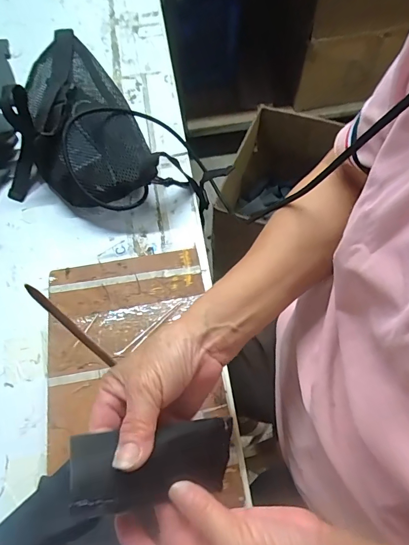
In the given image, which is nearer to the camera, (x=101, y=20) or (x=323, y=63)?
(x=101, y=20)

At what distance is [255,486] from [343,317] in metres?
0.293

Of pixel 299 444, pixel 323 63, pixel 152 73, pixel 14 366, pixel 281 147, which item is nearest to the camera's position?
pixel 299 444

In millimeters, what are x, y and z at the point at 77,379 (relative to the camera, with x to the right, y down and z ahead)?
(-132, 112, 401)

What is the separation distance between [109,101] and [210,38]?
1.042 meters

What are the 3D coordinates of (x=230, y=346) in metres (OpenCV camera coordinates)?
(0.020, 0.056, 0.293)

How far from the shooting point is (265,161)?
122.2 centimetres

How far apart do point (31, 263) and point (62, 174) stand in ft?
0.386

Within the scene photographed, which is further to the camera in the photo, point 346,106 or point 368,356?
point 346,106

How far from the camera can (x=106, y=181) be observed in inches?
18.55

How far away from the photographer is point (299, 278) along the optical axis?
0.316 meters

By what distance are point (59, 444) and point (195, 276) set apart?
0.740ft

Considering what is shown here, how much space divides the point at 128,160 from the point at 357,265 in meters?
0.316

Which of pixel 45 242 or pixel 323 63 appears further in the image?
pixel 323 63

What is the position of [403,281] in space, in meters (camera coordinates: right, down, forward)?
(0.115, 0.006, 0.225)

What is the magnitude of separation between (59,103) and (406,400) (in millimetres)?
510

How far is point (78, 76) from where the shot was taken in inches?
20.89

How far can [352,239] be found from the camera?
0.262 m

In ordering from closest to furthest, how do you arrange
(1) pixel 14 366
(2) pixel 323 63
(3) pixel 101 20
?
(1) pixel 14 366
(3) pixel 101 20
(2) pixel 323 63

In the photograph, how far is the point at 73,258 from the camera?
0.492 m

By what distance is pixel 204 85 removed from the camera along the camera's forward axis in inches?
58.87

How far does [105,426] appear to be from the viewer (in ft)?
0.851

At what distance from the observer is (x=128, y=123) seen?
1.600 feet
